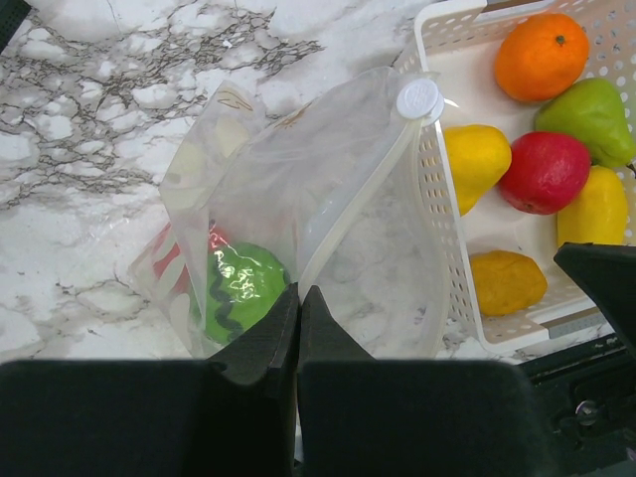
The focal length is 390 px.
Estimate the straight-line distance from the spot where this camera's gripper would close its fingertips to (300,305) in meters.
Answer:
0.028

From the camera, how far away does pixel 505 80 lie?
365mm

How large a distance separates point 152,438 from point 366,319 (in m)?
0.389

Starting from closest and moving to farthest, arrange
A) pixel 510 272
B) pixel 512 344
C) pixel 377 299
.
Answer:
pixel 512 344, pixel 510 272, pixel 377 299

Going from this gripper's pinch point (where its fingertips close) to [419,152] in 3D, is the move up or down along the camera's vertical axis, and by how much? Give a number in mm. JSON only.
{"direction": "up", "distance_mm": 106}

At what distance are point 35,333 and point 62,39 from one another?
10.76 inches

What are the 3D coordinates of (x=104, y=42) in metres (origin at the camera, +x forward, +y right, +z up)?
(0.352, -0.198, 0.184)

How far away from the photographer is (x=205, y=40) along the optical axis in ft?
1.190

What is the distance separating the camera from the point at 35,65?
34.6cm

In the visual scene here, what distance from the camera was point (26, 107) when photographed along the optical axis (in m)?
0.348

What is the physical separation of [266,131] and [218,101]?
5.5 cm

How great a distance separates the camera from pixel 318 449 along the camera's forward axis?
2.9 cm

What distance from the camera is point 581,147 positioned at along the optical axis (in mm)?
346

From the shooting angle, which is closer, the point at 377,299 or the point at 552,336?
the point at 552,336

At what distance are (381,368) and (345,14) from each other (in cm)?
41.7

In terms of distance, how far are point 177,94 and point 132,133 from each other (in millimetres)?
55

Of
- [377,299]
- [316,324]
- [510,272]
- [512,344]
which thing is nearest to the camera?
[316,324]

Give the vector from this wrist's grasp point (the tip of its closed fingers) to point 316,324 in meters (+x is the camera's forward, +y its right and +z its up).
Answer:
(-0.048, 0.006, -0.002)

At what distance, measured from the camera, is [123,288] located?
1.225ft

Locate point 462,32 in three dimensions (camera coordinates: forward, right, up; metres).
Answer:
(0.352, 0.129, 0.192)

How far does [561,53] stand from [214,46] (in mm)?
311

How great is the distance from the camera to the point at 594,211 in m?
0.367

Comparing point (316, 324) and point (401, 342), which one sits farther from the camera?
point (401, 342)

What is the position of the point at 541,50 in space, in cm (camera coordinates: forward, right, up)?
(33.3, 19.0, 16.7)

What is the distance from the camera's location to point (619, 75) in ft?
1.186

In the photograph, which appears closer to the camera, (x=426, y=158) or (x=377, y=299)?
(x=426, y=158)

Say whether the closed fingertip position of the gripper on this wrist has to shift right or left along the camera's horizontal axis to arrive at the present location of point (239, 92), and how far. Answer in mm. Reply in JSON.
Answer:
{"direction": "left", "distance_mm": 71}
